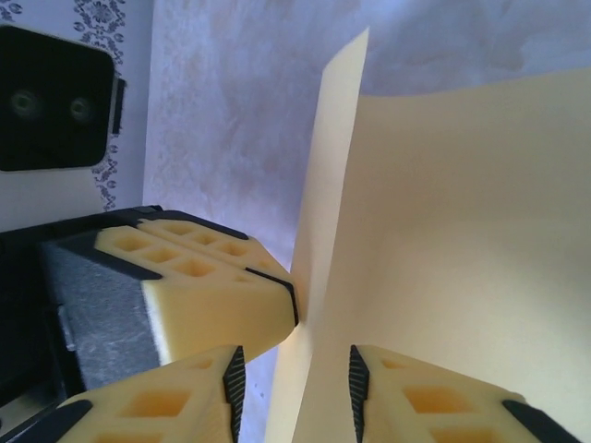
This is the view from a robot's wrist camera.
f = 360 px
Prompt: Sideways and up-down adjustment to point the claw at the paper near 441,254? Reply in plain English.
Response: Before approaching the paper near 441,254, the arm must first move 5.5 centimeters right and 0.3 centimeters up.

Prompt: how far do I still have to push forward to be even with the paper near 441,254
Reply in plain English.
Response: The remaining forward travel before the fingers are even with the paper near 441,254 is 5.0 centimeters.

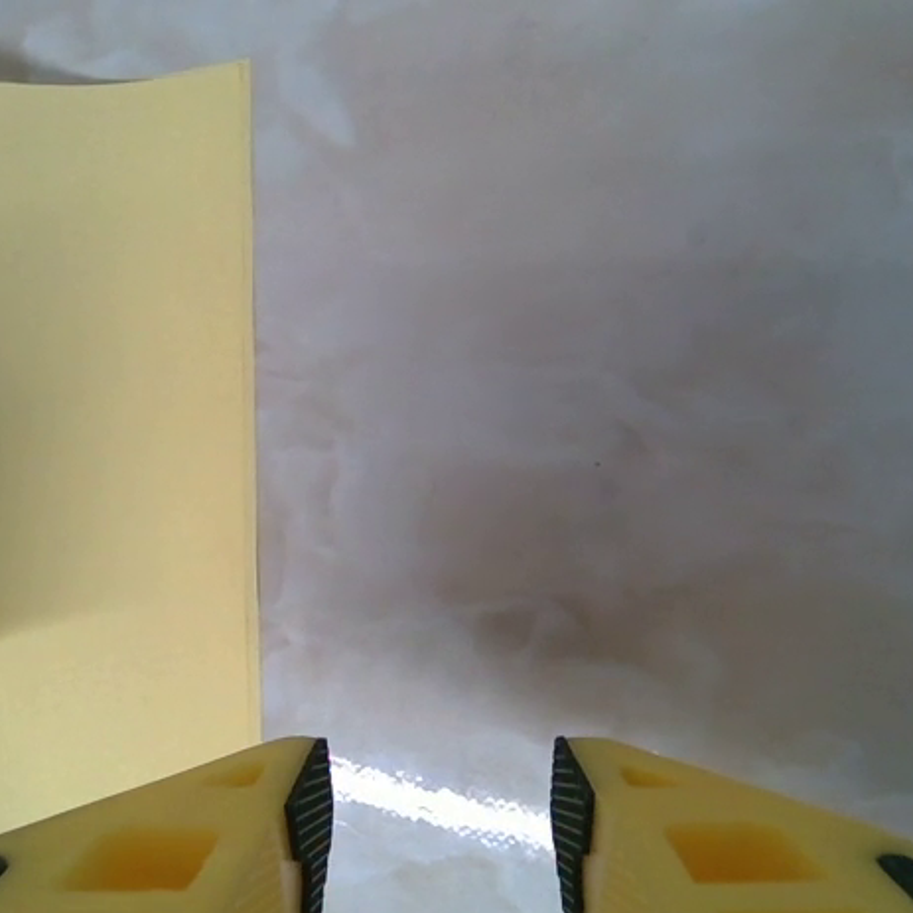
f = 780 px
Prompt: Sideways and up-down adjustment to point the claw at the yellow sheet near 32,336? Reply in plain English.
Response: Before approaching the yellow sheet near 32,336, the arm must first move 7.7 centimeters left and 3.4 centimeters up.

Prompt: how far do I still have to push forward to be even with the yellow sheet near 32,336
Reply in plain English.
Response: The remaining forward travel before the fingers are even with the yellow sheet near 32,336 is 7.5 centimeters.

